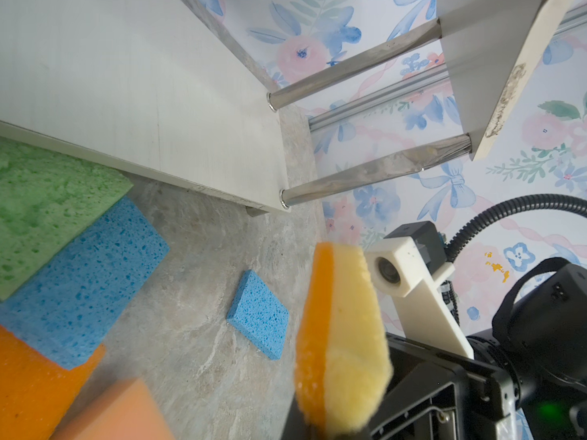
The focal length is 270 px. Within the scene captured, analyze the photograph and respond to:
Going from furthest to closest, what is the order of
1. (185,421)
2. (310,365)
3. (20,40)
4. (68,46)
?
(185,421) → (68,46) → (20,40) → (310,365)

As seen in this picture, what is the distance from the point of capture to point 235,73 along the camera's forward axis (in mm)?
382

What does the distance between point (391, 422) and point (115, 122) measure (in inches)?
10.36

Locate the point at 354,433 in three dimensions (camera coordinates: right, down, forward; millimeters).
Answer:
(14, 46, 60)

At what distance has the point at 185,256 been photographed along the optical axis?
32.7cm

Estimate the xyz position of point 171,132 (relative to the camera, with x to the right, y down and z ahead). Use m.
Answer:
(-0.110, -0.075, 0.262)

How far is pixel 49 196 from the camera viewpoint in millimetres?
195

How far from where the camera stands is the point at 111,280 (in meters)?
0.226

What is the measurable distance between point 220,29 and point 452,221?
2.178 ft

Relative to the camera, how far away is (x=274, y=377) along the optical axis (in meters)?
0.420

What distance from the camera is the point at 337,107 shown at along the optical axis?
83.5 centimetres

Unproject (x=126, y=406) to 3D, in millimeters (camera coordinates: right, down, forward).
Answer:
(-122, 130, 214)

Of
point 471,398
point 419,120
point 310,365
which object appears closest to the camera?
point 310,365

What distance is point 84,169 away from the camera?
8.80 inches

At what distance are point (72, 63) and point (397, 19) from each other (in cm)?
60.7

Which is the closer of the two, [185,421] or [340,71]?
[185,421]

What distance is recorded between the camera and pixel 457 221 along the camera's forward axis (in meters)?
0.668

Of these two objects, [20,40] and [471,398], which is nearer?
[471,398]

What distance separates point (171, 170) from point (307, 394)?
0.229 m

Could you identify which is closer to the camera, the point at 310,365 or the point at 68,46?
the point at 310,365

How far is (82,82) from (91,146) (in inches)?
1.70

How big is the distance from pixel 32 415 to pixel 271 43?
631mm

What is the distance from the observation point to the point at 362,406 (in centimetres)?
6.1
